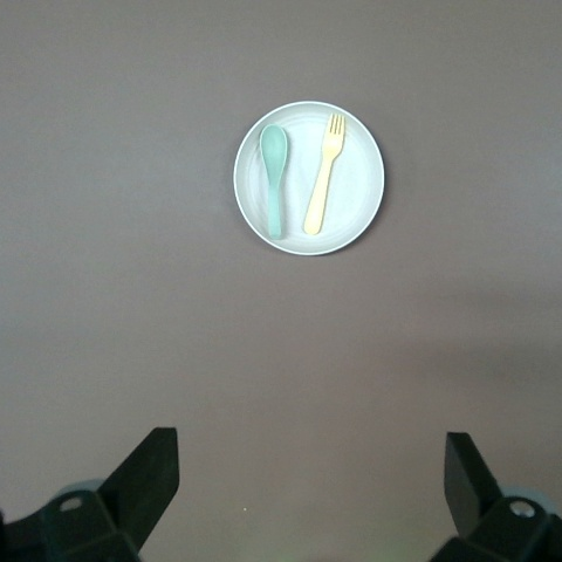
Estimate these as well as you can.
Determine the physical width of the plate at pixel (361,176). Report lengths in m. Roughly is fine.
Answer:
0.20
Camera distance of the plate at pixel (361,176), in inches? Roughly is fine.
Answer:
24
